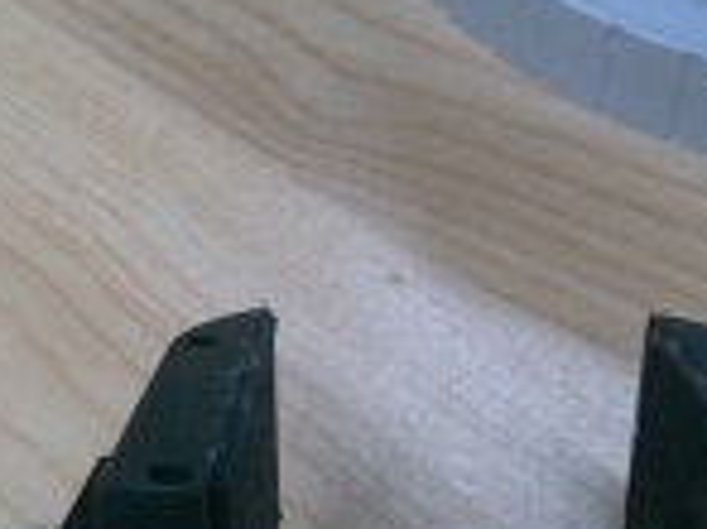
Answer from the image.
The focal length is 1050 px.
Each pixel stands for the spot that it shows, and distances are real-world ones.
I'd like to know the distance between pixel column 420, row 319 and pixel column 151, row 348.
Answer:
Roughly 0.033 m.
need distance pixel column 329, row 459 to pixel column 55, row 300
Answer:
Roughly 0.043 m.
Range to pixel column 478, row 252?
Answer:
Roughly 0.131 m.
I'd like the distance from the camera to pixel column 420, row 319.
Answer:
Roughly 0.126 m.
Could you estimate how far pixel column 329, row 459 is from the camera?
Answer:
Roughly 0.116 m.
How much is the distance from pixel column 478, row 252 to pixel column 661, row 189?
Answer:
Roughly 0.025 m.
